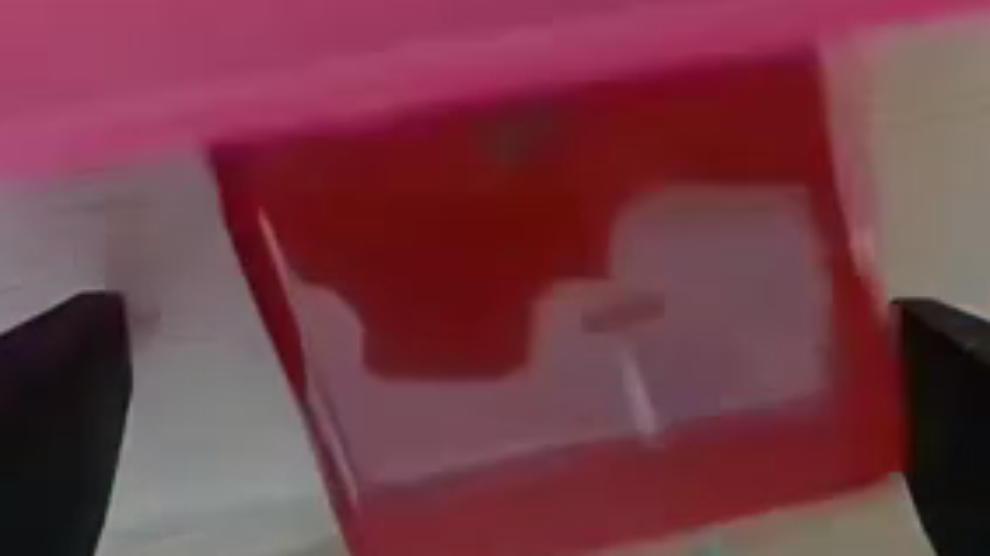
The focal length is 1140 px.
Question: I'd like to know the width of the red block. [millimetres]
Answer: 45

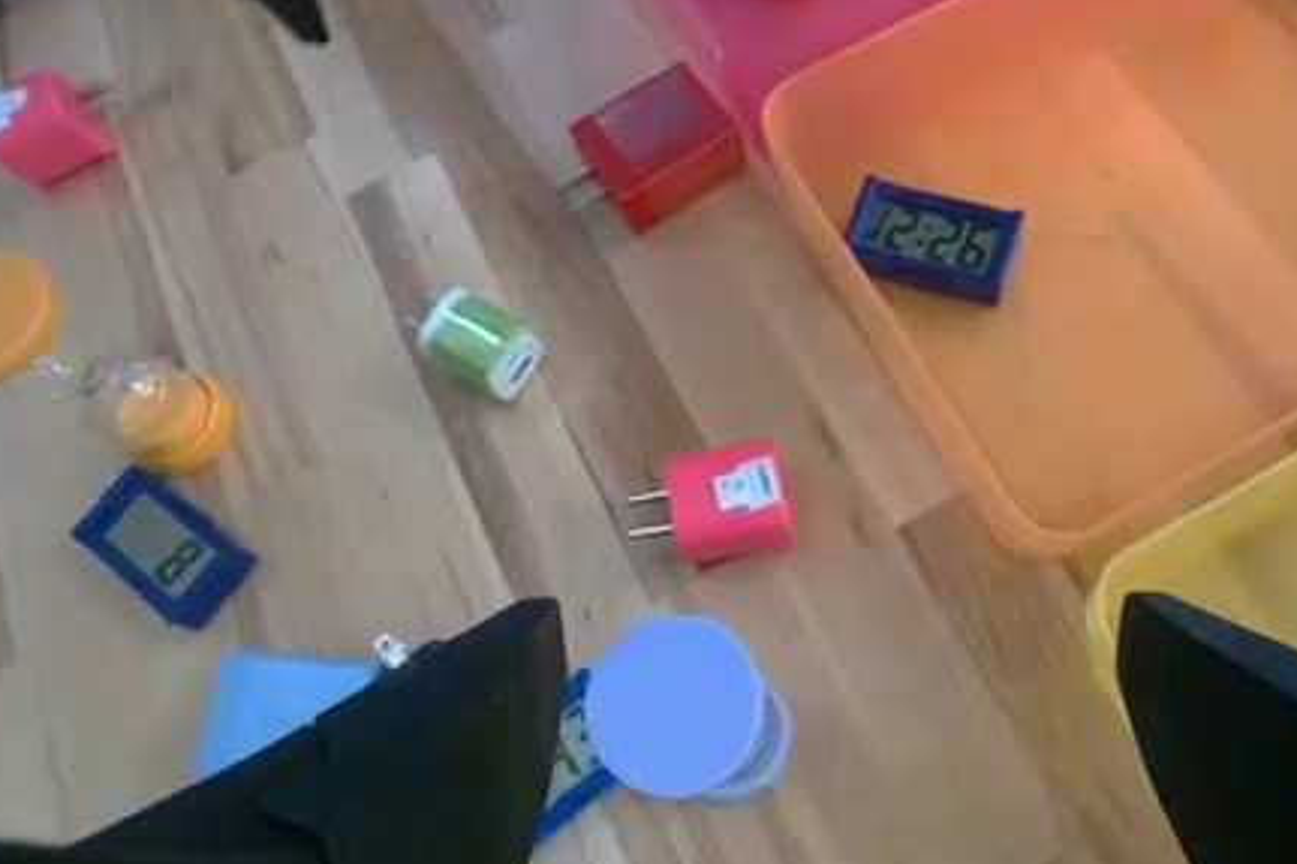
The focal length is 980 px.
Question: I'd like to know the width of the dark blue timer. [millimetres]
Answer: 37

